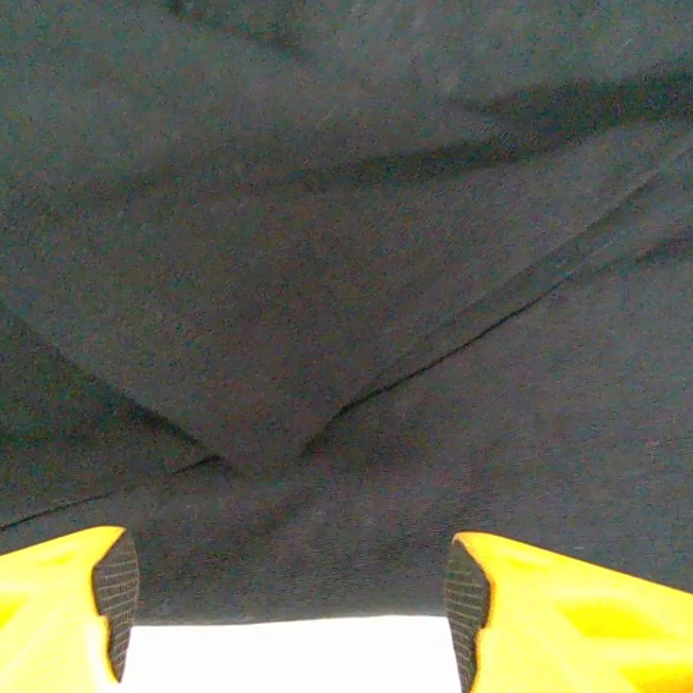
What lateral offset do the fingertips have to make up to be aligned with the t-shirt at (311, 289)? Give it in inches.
right: 0.2 inches
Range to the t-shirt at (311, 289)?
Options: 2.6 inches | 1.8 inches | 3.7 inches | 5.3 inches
5.3 inches
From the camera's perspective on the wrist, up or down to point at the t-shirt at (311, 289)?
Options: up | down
up
